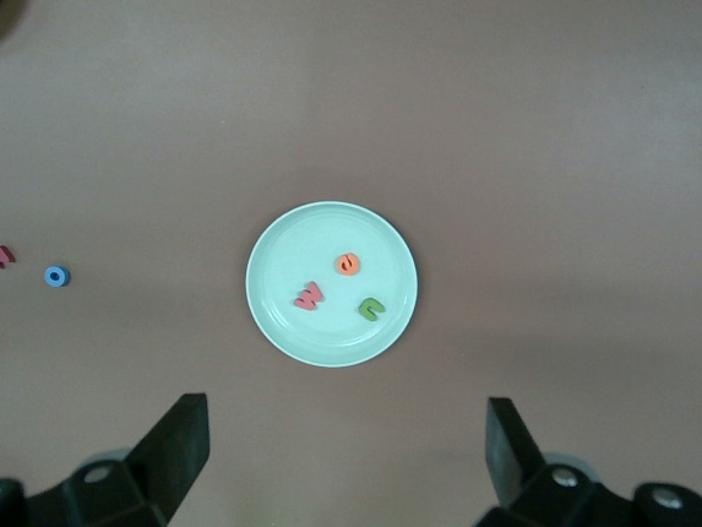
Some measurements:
- Quick check: width of the blue plate at (299, 250)?
(a) 12.9 cm
(b) 29.8 cm
(c) 19.6 cm
(d) 8.5 cm
- c
